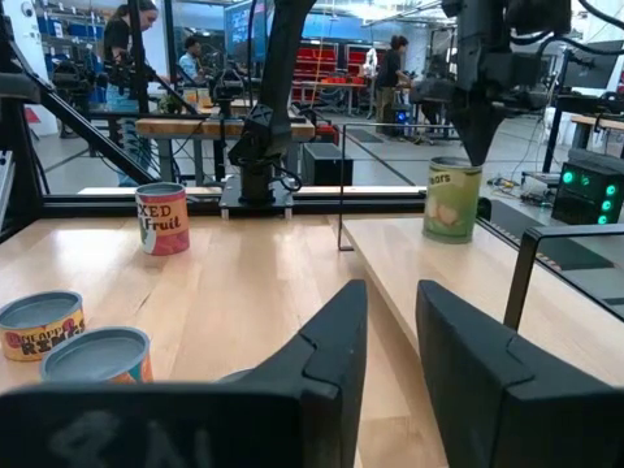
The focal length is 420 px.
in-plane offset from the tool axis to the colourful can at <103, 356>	left 18 cm, then down 12 cm
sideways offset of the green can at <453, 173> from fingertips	right 11 cm
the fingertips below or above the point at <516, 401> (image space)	above
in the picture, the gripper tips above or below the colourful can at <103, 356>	above
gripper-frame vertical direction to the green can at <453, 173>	down
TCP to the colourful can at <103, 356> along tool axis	14 cm
